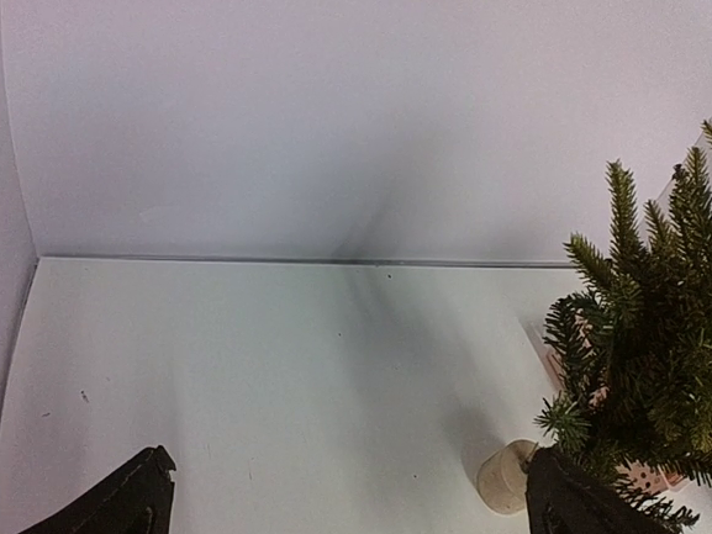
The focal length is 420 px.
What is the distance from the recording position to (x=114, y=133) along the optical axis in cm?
38.4

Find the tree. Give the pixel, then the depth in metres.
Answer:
(673, 342), 0.198 metres

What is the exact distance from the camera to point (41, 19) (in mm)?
268

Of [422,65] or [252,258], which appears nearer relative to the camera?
[422,65]

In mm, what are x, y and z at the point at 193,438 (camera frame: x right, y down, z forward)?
(-156, 165, 360)

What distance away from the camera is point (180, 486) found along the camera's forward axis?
323mm

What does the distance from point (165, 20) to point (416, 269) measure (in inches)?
18.95

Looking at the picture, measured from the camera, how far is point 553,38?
446mm

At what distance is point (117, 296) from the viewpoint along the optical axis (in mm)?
443

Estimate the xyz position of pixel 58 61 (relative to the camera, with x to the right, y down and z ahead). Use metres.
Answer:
(-0.291, -0.201, 0.305)

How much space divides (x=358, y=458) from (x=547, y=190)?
0.521m

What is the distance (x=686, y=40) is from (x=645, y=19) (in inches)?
5.15

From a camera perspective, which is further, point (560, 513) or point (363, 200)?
point (363, 200)

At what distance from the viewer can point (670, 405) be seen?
0.185 m

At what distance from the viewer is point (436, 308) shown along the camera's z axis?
59.3 cm

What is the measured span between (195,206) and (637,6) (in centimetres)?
67.2

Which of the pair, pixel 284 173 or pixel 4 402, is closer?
pixel 4 402

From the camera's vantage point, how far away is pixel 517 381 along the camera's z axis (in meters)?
0.535
